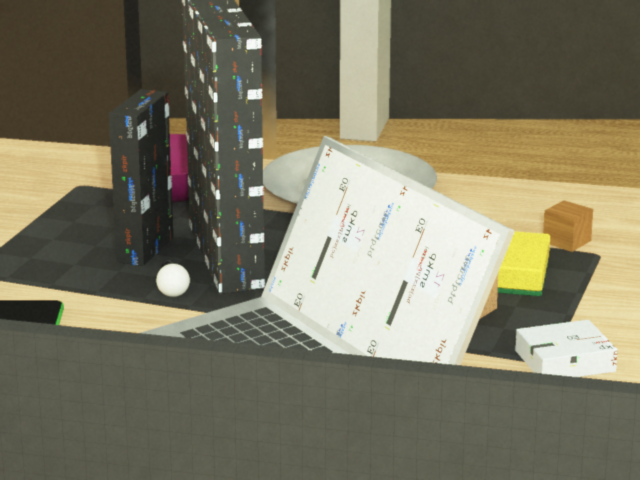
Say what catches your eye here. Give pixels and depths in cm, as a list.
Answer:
- box (225, 142): 193.4 cm

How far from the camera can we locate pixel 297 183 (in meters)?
2.303

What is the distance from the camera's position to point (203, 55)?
1951 millimetres

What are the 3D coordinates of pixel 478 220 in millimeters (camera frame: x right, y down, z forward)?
(158, -19, 1741)

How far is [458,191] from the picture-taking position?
229.2 centimetres

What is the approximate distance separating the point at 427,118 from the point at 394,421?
336.0 centimetres

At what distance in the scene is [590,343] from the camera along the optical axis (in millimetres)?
1834

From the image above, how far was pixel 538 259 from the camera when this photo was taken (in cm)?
201.3

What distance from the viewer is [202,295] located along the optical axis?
6.571 ft

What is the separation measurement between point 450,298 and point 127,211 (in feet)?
1.568

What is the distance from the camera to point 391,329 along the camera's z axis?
1.804 m

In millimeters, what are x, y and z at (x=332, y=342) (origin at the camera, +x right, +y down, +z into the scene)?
(13, 110, 1869)

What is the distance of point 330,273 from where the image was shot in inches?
74.50

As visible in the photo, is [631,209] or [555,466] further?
[631,209]

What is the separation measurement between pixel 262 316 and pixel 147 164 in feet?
0.826

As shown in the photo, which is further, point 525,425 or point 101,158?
point 101,158

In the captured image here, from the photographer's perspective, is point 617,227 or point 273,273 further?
point 617,227

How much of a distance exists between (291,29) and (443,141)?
1.679ft
